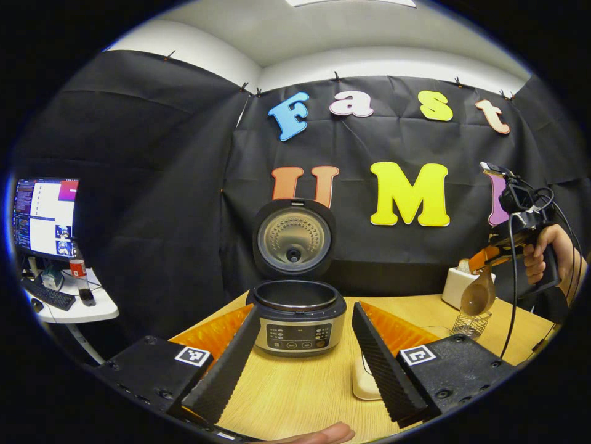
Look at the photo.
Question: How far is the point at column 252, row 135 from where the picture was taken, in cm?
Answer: 96.9cm

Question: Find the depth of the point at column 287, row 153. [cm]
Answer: 89.7cm

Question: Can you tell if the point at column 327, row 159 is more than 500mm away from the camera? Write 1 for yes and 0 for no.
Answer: 1

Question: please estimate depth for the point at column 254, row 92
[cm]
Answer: 103.4cm

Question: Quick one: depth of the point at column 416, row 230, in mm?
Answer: 652mm

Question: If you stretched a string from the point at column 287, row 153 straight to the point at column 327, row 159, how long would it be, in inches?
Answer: 8.0in

